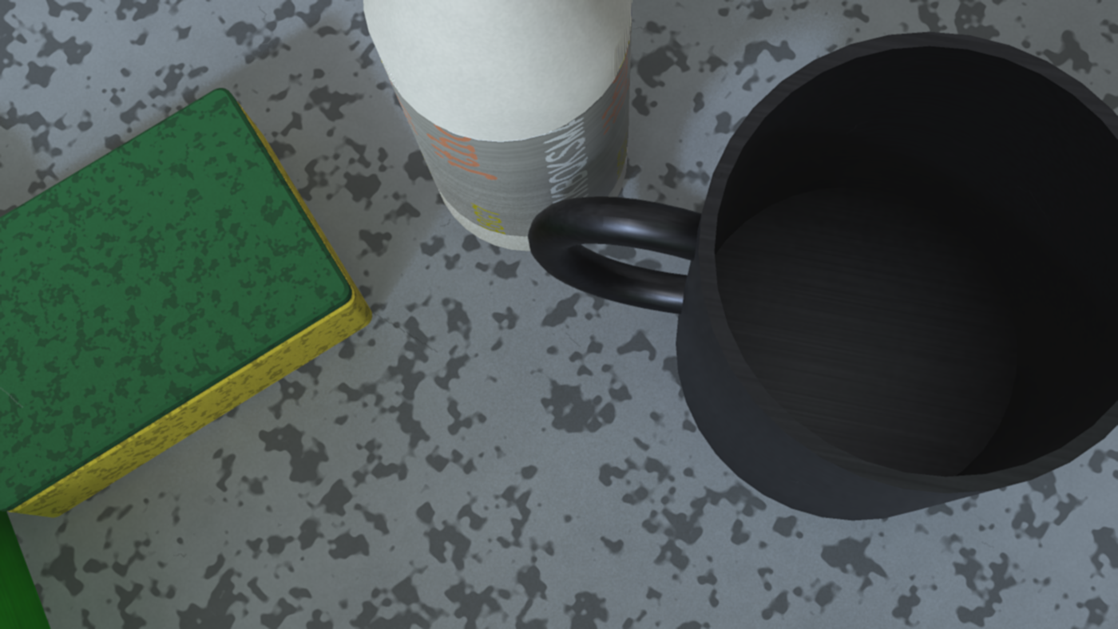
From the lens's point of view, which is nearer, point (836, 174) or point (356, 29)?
point (836, 174)

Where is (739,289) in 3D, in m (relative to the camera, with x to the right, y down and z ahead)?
(0.047, -0.007, 0.340)

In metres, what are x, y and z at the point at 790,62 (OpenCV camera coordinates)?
(0.063, -0.068, 0.357)

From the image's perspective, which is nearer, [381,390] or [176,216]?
[176,216]

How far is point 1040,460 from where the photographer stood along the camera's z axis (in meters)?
0.24

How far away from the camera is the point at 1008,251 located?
324 millimetres

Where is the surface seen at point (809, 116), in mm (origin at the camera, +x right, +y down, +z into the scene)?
(53, -42, 280)

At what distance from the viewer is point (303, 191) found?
1.164 ft

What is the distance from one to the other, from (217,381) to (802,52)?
0.581 ft

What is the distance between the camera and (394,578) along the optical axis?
0.33 m

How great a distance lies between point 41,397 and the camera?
0.31 m

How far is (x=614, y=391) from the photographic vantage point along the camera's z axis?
13.39 inches

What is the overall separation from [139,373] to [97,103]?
0.304 ft

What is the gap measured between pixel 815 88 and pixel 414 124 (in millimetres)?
84

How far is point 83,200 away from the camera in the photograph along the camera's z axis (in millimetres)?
321

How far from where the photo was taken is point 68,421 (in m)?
0.31

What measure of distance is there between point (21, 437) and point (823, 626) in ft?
0.65

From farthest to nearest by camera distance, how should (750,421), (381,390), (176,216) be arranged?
(381,390) > (176,216) > (750,421)

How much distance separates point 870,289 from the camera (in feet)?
1.11

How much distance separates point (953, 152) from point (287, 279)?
160mm

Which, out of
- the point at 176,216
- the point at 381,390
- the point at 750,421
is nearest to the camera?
the point at 750,421

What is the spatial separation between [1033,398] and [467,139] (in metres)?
0.15

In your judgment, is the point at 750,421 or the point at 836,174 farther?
the point at 836,174
